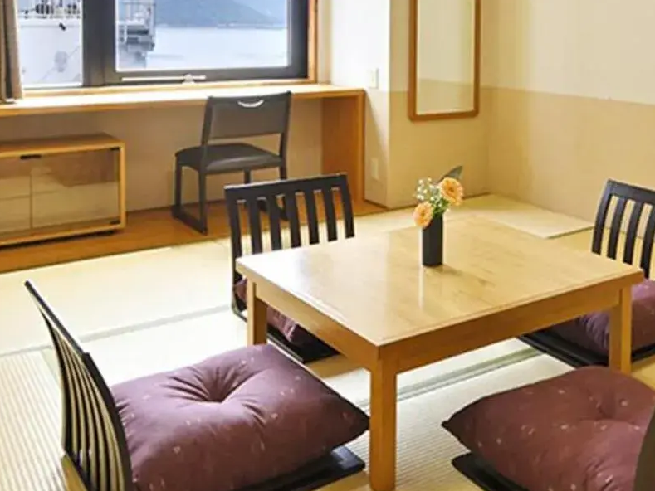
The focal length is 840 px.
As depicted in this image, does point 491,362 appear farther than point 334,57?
No

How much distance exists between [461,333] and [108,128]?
331 centimetres

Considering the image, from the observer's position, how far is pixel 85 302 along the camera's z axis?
367cm

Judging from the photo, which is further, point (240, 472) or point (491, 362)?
point (491, 362)

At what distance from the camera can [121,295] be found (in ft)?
12.3

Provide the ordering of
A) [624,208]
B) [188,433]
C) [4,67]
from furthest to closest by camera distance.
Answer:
[4,67], [624,208], [188,433]

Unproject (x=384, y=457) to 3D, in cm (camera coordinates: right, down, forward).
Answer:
(15, 56, 225)

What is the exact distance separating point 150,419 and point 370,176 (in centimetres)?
353

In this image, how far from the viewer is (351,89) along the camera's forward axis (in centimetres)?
541

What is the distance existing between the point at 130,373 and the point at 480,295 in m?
1.27

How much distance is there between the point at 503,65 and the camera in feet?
17.9

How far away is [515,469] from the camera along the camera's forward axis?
86.4 inches

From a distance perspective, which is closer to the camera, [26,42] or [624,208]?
[624,208]

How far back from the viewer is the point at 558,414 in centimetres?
223

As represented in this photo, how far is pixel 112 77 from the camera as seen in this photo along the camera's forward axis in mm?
5024

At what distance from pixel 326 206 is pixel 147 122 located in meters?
2.15

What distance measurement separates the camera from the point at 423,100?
17.6ft

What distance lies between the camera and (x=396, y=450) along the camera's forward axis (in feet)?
7.81

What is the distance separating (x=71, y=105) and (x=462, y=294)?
2680 mm

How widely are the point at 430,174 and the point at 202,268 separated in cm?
196

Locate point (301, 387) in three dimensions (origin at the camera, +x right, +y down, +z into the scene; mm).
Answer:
(-71, 391, 2340)

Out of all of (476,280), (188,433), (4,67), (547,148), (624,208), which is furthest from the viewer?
(547,148)

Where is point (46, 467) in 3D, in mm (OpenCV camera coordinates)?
(-784, 616, 2370)
